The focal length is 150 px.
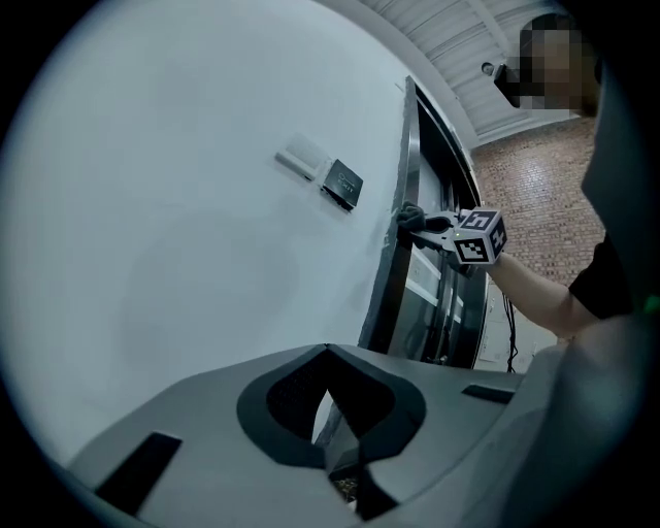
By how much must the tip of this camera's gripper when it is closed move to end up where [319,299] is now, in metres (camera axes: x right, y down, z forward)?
(-0.027, 0.017, 0.159)

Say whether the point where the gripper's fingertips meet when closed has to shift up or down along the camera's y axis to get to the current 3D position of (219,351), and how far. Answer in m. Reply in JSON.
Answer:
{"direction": "down", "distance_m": 0.079}

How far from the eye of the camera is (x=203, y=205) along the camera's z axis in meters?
0.182

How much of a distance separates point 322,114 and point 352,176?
19.0 centimetres

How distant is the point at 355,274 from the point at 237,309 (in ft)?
0.730

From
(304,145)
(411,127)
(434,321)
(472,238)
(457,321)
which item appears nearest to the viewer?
(472,238)

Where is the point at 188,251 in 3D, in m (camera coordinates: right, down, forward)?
(-0.193, -0.012, 0.169)

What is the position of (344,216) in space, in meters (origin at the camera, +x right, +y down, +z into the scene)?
(0.031, -0.091, 0.316)

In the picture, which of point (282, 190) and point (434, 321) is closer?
point (282, 190)

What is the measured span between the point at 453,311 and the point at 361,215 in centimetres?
113.7

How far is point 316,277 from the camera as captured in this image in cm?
27.0

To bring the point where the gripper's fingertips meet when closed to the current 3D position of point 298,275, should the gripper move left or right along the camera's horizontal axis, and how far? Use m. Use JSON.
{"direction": "left", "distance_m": 0.060}

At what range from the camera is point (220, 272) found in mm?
191

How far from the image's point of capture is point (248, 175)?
21.8 cm

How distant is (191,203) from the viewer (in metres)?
0.172

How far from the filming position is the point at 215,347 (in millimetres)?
175

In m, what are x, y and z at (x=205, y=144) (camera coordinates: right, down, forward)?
(-0.203, -0.189, 0.178)

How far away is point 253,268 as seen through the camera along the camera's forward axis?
21.6cm

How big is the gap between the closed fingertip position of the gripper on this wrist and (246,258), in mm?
175

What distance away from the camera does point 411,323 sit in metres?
0.768

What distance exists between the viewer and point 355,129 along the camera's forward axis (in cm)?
36.2

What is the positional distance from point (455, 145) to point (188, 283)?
2118mm

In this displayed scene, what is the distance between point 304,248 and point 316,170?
0.513 feet

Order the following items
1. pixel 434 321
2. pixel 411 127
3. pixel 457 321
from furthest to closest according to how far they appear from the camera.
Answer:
1. pixel 457 321
2. pixel 434 321
3. pixel 411 127

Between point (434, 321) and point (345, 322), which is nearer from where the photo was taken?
point (345, 322)

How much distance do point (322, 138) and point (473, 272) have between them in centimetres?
45.2
